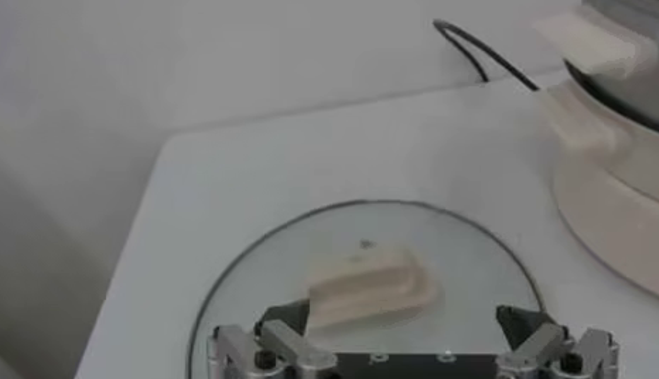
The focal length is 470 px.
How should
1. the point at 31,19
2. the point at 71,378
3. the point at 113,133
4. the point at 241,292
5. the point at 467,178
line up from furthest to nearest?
the point at 71,378, the point at 113,133, the point at 31,19, the point at 467,178, the point at 241,292

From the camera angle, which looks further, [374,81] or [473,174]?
[374,81]

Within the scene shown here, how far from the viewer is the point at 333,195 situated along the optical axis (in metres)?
0.500

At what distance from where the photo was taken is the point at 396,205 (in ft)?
1.531

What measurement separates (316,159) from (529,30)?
1.151 ft

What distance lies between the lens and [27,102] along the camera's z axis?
0.615 m

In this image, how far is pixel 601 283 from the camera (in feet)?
1.185

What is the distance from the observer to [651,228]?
1.032ft

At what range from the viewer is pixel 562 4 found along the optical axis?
0.604 m

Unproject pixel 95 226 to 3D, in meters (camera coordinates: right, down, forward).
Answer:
(-0.346, 0.057, 0.731)

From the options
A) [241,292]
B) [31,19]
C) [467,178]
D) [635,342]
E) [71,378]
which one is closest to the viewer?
[635,342]

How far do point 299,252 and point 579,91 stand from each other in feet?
0.892

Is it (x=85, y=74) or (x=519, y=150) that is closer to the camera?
(x=519, y=150)

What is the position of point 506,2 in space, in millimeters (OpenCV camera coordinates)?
(234, -247, 595)

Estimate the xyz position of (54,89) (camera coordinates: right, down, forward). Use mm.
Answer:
(-336, -122, 610)

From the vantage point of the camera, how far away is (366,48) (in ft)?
2.021

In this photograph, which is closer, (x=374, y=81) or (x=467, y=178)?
(x=467, y=178)

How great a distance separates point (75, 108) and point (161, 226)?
9.32 inches

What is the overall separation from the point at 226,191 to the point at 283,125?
14.1 centimetres

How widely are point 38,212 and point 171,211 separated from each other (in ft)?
0.999

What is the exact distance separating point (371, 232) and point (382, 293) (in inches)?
4.10

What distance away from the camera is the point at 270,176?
54.5cm

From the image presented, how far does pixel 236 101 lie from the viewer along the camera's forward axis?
2.103 feet
